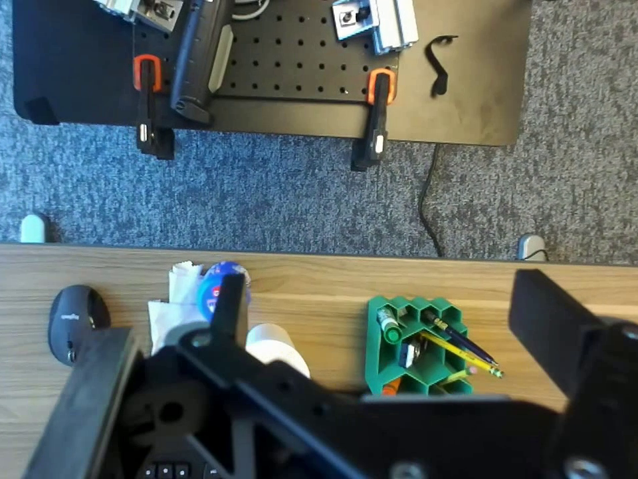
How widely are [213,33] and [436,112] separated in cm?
26.9

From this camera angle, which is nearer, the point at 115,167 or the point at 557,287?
the point at 557,287

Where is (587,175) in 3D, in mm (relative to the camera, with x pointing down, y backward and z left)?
(-166, -1298, -691)

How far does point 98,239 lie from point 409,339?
102.3 cm

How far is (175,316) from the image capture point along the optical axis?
58.6cm

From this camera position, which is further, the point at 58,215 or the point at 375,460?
the point at 58,215

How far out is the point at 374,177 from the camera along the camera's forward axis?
4.335ft

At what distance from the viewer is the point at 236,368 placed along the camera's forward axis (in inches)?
3.94

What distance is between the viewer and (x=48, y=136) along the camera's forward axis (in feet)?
4.073

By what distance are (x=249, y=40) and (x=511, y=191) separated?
96.1 cm

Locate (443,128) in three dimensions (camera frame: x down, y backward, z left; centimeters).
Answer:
(-13.1, -58.7, -14.7)

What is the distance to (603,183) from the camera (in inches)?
51.19

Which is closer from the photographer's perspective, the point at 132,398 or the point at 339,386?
the point at 132,398

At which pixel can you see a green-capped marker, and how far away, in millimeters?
(391, 327), 530 millimeters

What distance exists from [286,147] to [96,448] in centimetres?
125.2

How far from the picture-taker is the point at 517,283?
6.38 inches

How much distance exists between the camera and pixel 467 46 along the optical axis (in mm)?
577

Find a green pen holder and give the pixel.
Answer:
(375, 352)

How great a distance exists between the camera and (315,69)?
561 millimetres

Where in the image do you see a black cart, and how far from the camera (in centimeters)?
(300, 113), 57.2 centimeters
